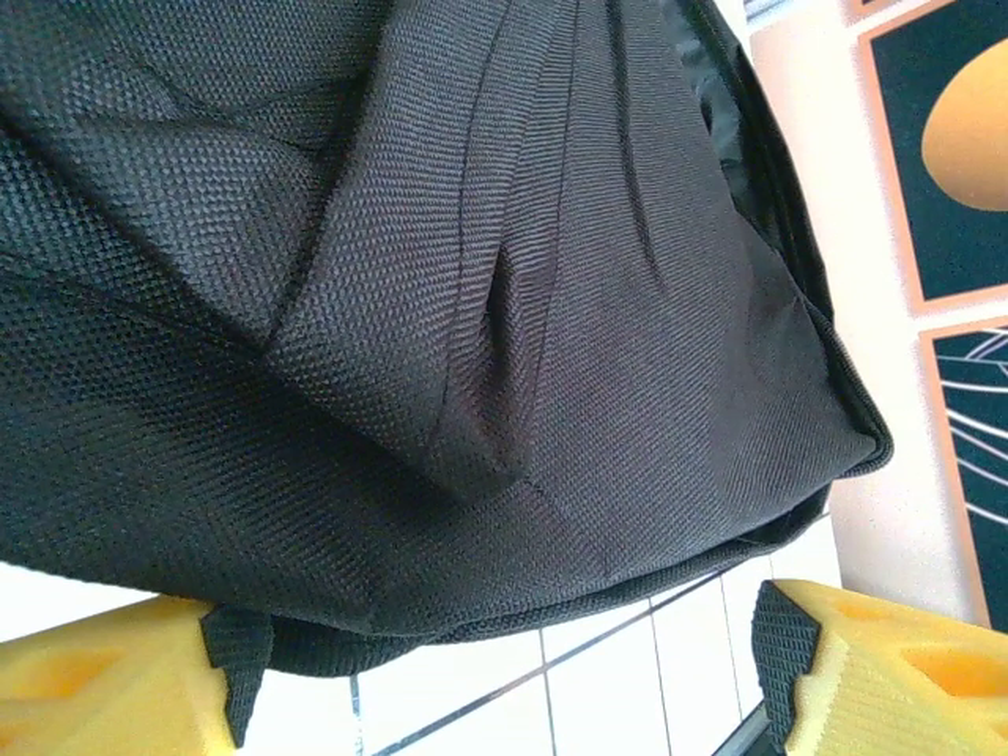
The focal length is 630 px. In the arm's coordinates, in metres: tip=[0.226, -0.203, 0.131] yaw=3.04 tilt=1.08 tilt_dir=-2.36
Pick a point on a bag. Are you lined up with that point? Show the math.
Bag: pixel (415, 314)
Spot straight below the gripper: (474, 606)
Error right in the image ≈ -0.017 m
Error up in the image ≈ 0.044 m
Image right, in the arm's axes = (cos(yaw), sin(yaw)) = (cos(3.04), sin(3.04)) = (-0.995, 0.101)
Image up, in the arm's axes = (-sin(yaw), cos(yaw)) = (-0.101, -0.995)
Move = error right * image right + error up * image up = -0.017 * (-0.995, 0.101) + 0.044 * (-0.101, -0.995) = (0.012, -0.045) m
New position = tip + move = (0.226, -0.203) + (0.012, -0.045) = (0.238, -0.248) m
Distance to move = sqrt(0.012^2 + (-0.045)^2) = 0.047 m
Lined up (within 0.02 m)? 0.047 >= 0.02, so no
